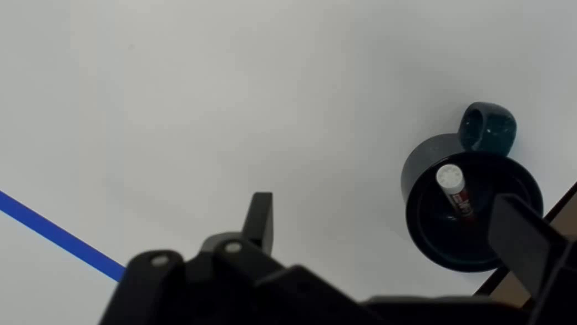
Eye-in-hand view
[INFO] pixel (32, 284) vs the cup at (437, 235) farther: pixel (32, 284)
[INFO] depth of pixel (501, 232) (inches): 5.8
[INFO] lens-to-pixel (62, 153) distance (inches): 18.4
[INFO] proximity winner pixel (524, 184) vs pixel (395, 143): pixel (524, 184)
